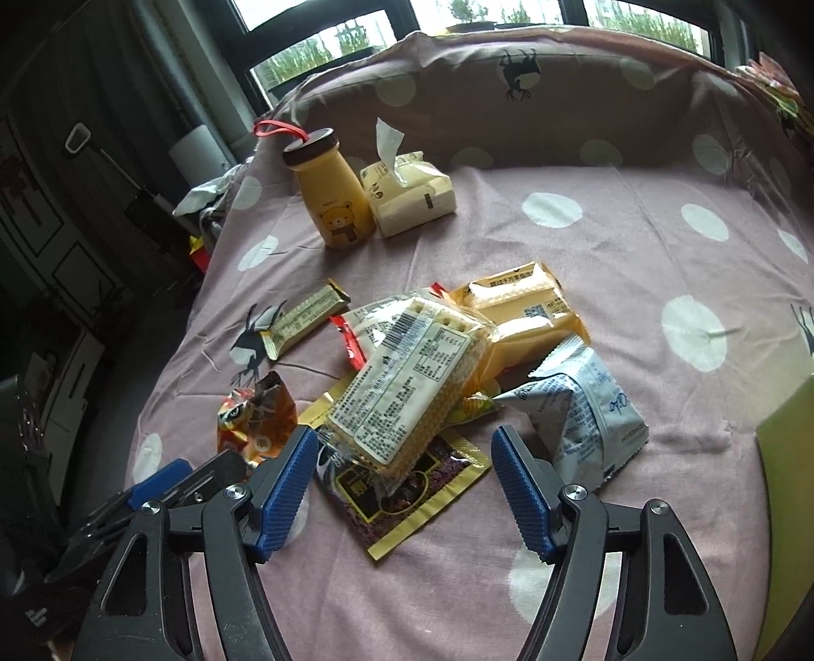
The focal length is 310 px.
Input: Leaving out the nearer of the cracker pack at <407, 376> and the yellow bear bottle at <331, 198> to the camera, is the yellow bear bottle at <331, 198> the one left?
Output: yes
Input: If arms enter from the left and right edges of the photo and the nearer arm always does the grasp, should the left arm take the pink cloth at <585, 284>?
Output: no
